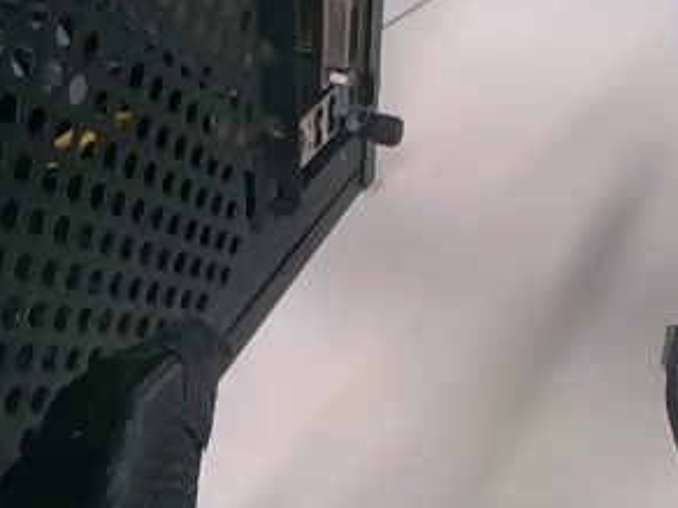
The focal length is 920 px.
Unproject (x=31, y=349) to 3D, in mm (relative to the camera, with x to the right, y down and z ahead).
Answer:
(-52, 16, 157)

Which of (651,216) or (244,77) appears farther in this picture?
(651,216)

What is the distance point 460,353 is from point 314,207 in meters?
0.061

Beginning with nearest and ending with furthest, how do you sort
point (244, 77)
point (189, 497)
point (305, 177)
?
point (189, 497) → point (244, 77) → point (305, 177)

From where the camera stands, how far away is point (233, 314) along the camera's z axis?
0.233m

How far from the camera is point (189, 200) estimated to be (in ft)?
0.645

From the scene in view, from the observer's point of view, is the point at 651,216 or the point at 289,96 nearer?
the point at 289,96

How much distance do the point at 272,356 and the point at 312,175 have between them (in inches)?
2.06

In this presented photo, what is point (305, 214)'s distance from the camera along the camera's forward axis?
262 millimetres

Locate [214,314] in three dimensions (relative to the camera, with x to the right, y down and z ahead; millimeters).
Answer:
(-30, 15, 223)

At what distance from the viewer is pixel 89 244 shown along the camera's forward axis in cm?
16.5

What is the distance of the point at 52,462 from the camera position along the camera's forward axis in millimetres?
72

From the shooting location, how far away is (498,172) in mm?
305

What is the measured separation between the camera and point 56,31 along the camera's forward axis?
14.3 cm

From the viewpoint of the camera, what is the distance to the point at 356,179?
29.1 centimetres

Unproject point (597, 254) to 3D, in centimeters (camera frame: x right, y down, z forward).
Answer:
(7.8, 0.0, 27.4)

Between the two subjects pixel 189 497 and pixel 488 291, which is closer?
pixel 189 497

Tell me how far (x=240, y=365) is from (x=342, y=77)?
8.5 centimetres

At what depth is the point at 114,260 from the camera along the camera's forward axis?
175 millimetres

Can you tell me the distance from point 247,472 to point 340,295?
0.215 ft

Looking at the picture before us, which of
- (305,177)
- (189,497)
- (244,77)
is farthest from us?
(305,177)

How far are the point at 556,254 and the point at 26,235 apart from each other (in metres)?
0.172
